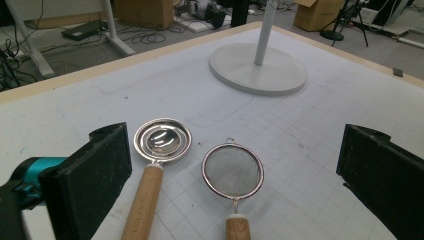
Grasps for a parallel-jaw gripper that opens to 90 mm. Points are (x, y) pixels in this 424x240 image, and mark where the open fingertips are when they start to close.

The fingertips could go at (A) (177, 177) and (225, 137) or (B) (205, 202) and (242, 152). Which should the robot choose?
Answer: B

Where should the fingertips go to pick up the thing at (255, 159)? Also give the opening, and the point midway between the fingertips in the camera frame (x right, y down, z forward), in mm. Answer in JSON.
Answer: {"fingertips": [[193, 166], [268, 188]], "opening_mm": 90, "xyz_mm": [22, 68, 253]}

